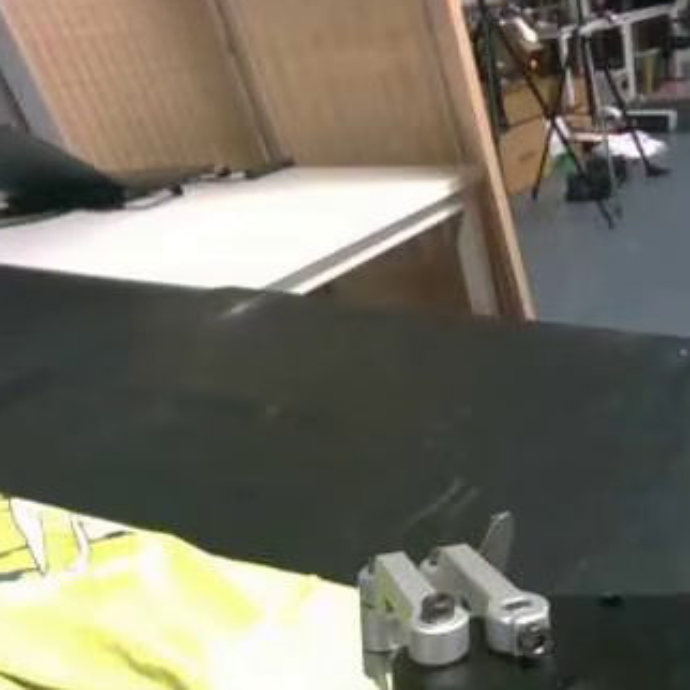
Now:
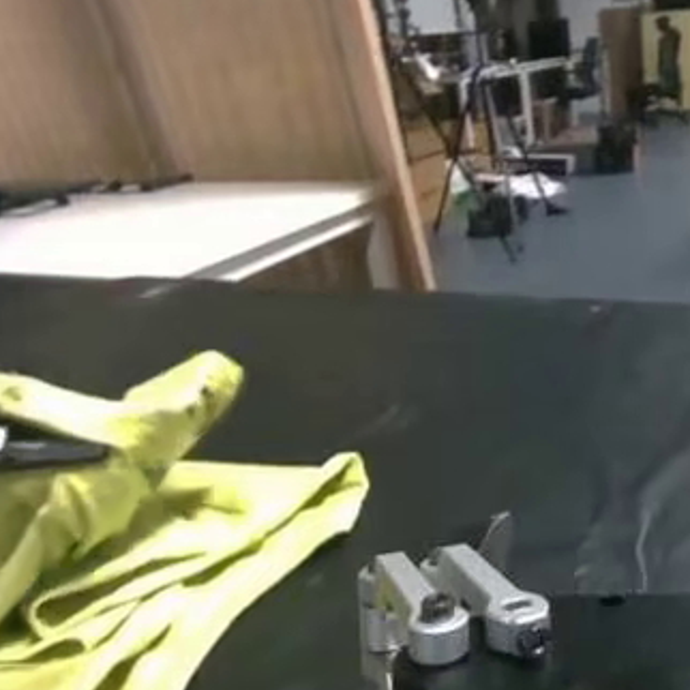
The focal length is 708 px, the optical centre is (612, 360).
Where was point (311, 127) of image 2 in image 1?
[406, 107]
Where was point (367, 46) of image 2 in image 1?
[454, 30]
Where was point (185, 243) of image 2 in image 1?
[278, 243]
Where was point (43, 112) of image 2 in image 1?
[165, 97]
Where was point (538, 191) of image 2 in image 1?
[638, 150]
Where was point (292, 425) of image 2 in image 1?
[353, 497]
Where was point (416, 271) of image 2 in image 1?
[506, 261]
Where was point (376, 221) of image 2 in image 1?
[466, 209]
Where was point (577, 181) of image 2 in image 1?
[679, 138]
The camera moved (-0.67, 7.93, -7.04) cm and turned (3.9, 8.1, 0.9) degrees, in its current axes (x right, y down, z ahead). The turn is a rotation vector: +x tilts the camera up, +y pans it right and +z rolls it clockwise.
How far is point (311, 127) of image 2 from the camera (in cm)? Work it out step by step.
In image 1: (406, 107)
Lens distortion: small
With the camera's turn undone = (406, 107) rotated by (-3.9, -8.1, -0.9) degrees = (294, 152)
Shift in y = 152 − 127 = 25 px
Pixels from centre = 152 − 360 = -208 px
Depth = (focal length × move down − pixels from centre × move ahead) / shift = (708 × 7.93 − (-208) × (-7.04)) / 25 = (5614.44 − 1464.32) / 25 = 4150.12 / 25 = 166.0 cm
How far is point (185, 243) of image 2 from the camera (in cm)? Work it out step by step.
In image 1: (278, 243)
Lens distortion: small
With the camera's turn undone = (278, 243) rotated by (-3.9, -8.1, -0.9) degrees = (148, 291)
Shift in y = 291 − 243 = 48 px
Pixels from centre = 291 − 360 = -69 px
Depth = (focal length × move down − pixels from centre × move ahead) / shift = (708 × 7.93 − (-69) × (-7.04)) / 48 = (5614.44 − 485.76) / 48 = 5128.68 / 48 = 106.8 cm
